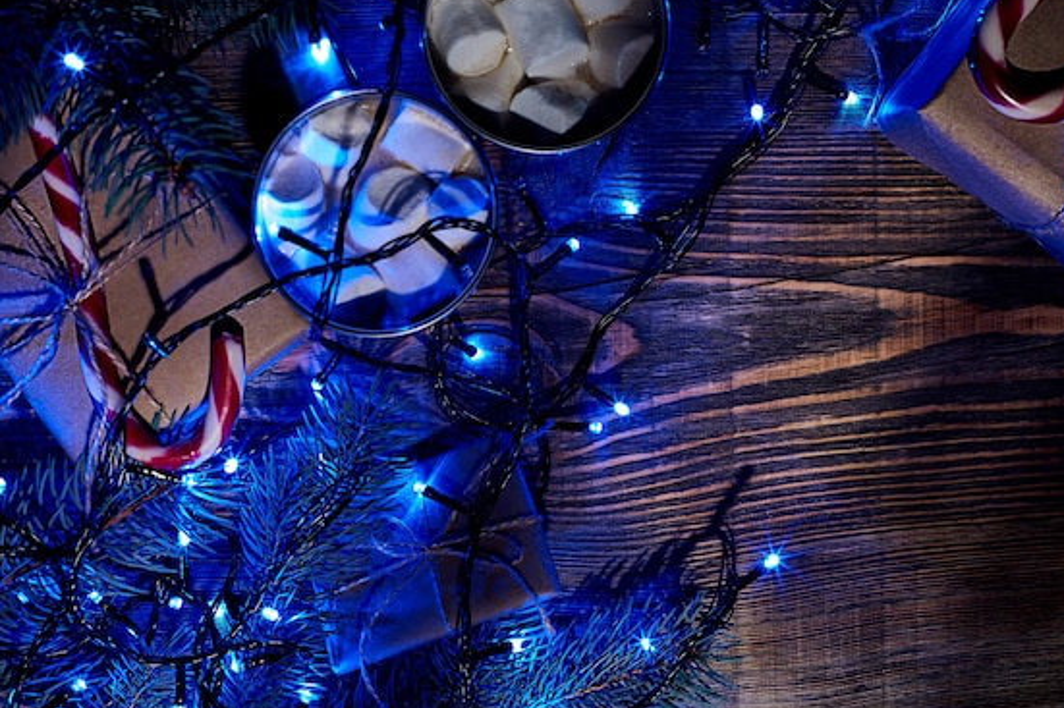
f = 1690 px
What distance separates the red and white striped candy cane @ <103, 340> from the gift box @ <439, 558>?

around 5.4 inches

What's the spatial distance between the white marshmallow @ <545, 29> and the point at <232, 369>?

around 6.1 inches

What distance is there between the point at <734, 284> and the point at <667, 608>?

around 4.8 inches

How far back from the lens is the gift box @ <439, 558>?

around 23.4 inches

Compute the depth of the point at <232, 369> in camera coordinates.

around 22.1 inches

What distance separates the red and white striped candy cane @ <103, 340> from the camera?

around 21.8 inches

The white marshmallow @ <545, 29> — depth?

around 22.7 inches

